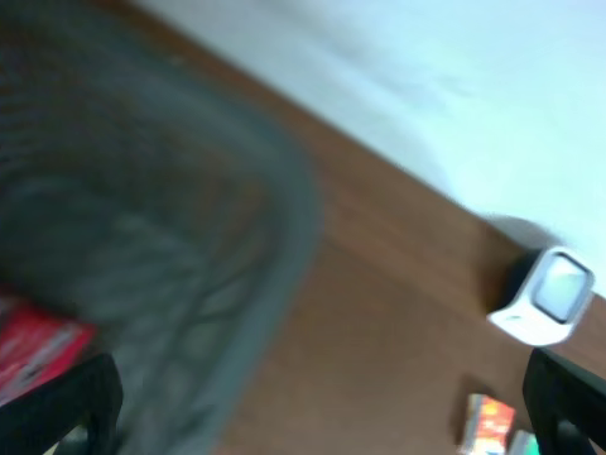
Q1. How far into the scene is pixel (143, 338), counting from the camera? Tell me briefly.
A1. Somewhere near 42.2 centimeters.

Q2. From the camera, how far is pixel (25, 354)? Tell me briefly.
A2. 37.1 centimeters.

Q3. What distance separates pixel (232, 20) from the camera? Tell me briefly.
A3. Looks like 52.0 centimeters.

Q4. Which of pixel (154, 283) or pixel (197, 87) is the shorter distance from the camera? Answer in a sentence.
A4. It looks like pixel (197, 87) is nearer.

